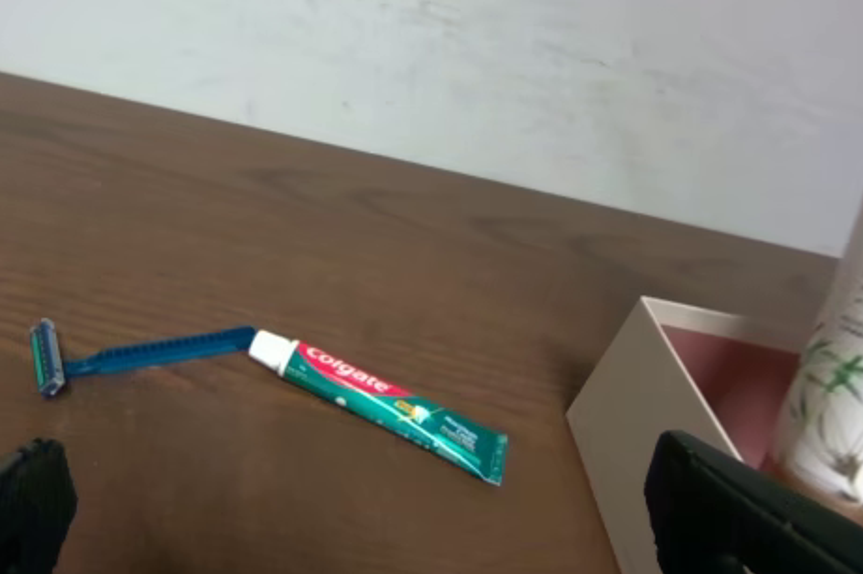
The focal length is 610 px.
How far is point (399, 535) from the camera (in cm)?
27.2
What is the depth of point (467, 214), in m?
0.56
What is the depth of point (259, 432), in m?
0.30
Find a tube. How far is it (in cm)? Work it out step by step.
Position in the image: (384, 402)
Opposite edges: (255, 337), (503, 461)
Size in pixels = √((503 - 255)² + (461 - 337)²) = 277 px
True size ≈ 14.5 cm
Depth = focal length · true size / size in pixels = 610 · 14.5 / 277 = 31.9 cm
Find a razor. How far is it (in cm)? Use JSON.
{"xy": [146, 354], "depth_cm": 32.1}
